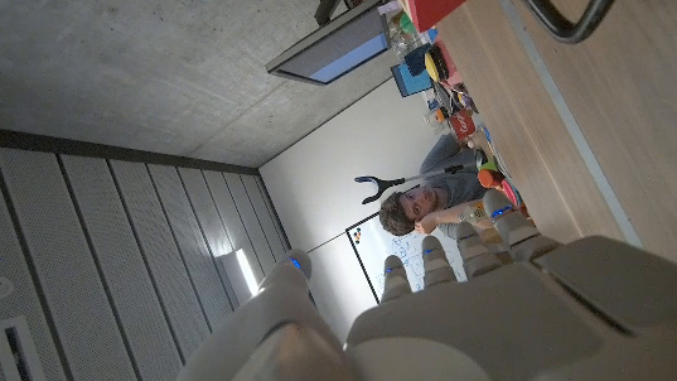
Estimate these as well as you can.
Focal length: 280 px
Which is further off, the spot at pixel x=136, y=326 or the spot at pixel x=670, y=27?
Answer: spot at pixel x=136, y=326
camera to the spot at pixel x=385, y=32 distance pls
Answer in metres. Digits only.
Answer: 1.06
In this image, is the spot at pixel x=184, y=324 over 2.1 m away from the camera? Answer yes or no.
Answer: No.
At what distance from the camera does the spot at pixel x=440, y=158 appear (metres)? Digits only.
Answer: 1.47
